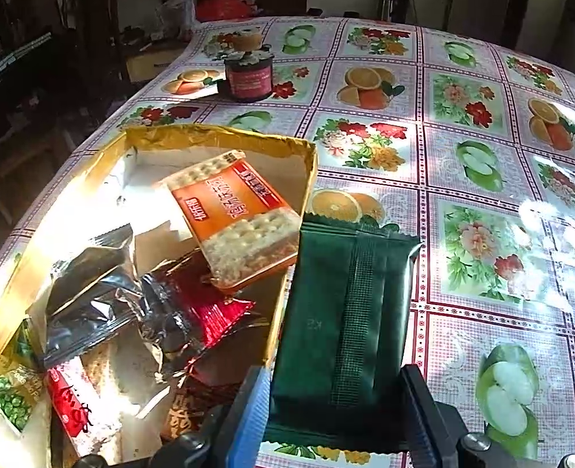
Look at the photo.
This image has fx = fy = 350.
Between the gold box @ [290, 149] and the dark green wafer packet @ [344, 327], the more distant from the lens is the gold box.
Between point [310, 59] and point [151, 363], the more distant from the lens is point [310, 59].
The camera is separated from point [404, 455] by 15 cm.
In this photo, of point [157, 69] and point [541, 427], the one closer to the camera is point [541, 427].
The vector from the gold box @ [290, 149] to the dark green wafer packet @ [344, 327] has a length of 20 cm.
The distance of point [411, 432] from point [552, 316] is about 20 cm.
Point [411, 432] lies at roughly 8 cm from the camera.
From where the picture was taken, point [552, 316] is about 20 cm away.
